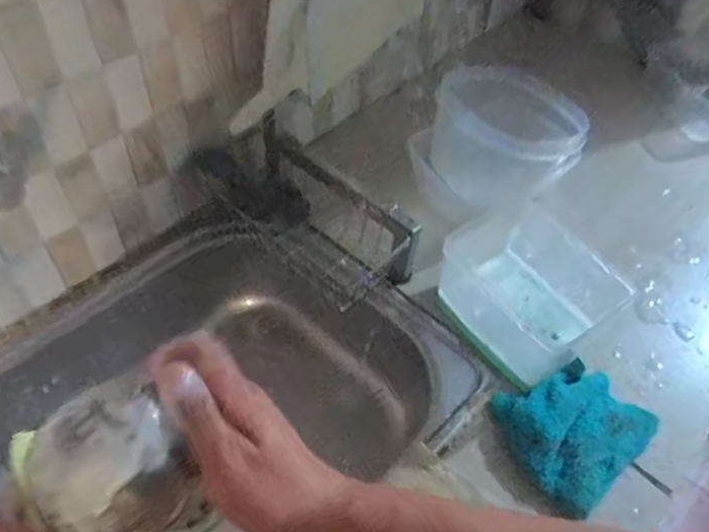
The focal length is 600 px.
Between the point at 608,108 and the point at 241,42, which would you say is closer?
the point at 241,42

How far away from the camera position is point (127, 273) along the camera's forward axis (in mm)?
704

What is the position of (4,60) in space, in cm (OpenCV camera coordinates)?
(-28.0, -16.4, 48.8)

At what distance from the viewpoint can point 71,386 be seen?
682 millimetres

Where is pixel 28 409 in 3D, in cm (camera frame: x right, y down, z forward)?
(-35.2, 15.5, 65.3)

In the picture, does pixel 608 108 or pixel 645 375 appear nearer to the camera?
pixel 645 375

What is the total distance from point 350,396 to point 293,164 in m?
0.29

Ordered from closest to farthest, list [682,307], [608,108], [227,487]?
[227,487]
[682,307]
[608,108]

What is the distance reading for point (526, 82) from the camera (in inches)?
30.33

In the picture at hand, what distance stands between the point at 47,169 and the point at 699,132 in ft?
2.89

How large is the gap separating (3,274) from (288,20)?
0.38 meters

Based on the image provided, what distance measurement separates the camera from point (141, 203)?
0.68 meters

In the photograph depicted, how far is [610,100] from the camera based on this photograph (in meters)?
1.08

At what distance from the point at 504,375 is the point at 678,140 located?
0.58m

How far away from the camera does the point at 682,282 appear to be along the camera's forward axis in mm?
713

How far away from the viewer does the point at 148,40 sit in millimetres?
579

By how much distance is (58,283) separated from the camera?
647 mm

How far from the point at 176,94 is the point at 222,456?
0.43 m

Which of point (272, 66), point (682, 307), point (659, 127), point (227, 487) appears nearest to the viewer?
point (227, 487)

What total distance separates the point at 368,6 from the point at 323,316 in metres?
0.38

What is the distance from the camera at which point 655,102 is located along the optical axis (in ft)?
3.14

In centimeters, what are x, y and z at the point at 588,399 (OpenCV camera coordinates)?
(23.0, 13.1, 59.1)

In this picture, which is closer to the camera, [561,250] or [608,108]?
[561,250]
